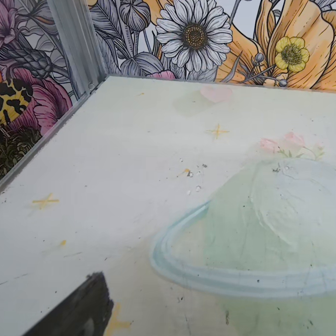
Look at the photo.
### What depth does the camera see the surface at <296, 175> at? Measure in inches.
9.9 inches

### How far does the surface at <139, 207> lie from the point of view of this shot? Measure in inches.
10.3 inches

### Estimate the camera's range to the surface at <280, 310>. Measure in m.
0.174 meters

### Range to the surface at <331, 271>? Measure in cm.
18.1 centimeters

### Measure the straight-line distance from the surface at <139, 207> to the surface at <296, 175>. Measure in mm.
168 millimeters

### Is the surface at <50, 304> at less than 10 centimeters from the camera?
no

